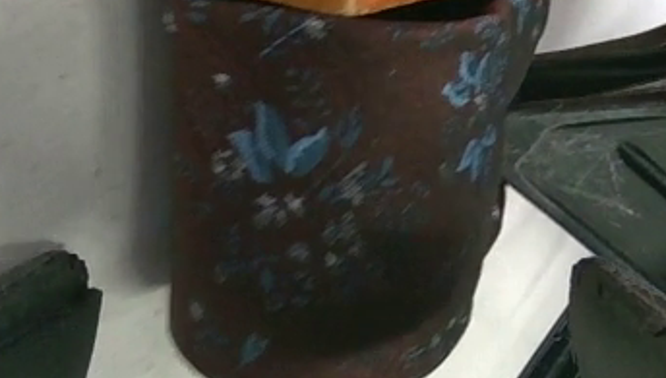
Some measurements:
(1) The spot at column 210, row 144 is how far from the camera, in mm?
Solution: 136 millimetres
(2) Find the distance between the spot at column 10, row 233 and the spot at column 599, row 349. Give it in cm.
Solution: 9.7 centimetres
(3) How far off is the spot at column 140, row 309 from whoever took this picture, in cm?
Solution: 17.3 centimetres
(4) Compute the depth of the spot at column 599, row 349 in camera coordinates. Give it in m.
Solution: 0.127 metres
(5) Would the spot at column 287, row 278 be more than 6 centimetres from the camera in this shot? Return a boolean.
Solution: True
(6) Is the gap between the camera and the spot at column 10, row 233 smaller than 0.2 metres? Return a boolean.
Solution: True
